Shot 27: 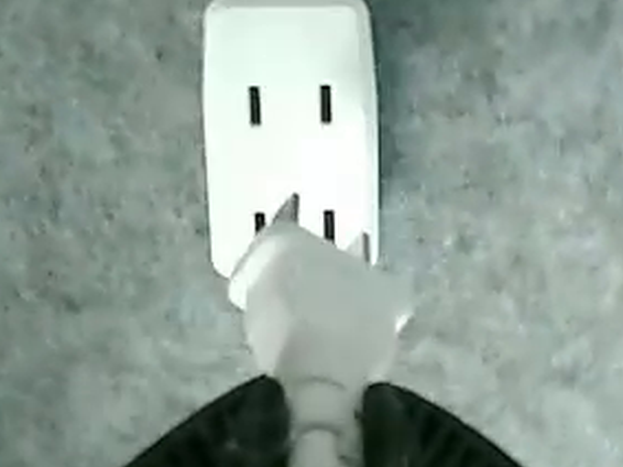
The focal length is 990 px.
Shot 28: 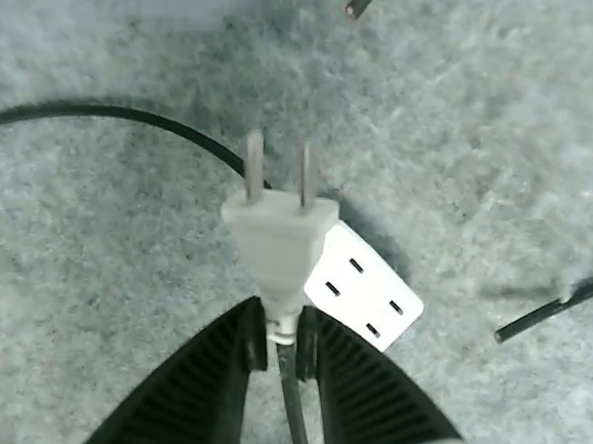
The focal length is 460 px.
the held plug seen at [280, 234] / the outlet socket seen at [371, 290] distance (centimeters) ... 6
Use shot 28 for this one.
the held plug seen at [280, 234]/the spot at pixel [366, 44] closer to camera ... held plug seen at [280, 234]
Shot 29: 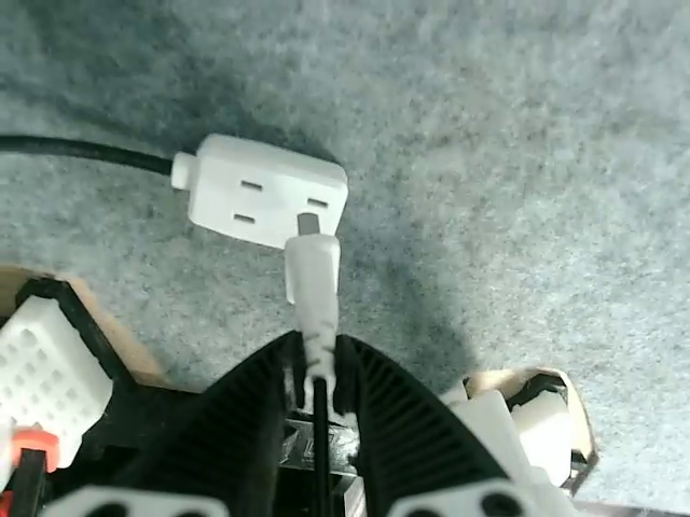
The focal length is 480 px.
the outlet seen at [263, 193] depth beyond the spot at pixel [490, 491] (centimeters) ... 8
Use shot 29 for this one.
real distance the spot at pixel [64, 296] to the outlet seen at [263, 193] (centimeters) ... 10
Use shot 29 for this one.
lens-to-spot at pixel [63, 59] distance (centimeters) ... 15
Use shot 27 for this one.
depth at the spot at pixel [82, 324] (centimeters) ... 19
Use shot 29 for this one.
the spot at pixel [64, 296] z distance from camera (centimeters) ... 19
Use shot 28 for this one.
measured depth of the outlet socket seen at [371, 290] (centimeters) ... 16
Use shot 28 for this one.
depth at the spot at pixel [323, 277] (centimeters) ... 16
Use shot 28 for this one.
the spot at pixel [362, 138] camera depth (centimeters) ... 18
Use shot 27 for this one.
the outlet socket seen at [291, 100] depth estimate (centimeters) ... 16
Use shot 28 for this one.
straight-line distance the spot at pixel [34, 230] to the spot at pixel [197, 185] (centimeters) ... 6
